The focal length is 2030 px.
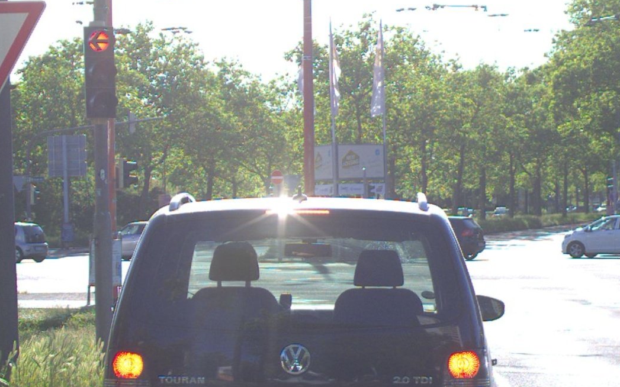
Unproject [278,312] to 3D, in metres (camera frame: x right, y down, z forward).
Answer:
(-0.15, 0.57, 9.76)

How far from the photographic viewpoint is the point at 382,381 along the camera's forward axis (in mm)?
7951

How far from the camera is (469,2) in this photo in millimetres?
36740

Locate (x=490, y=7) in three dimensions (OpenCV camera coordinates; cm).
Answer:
(324, -331, 3635)

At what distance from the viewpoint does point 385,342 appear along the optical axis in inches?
316

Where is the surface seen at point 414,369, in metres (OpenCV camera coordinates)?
(0.41, 0.69, 7.94)

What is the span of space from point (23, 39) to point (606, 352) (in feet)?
38.4

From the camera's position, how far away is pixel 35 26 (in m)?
14.6

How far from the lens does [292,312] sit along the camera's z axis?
9.77 meters

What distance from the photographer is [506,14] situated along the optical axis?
38.8m

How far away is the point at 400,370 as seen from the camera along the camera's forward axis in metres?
7.97

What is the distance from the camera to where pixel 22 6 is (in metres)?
14.6

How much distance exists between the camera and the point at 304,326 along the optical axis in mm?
9937

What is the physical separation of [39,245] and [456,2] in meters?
40.4
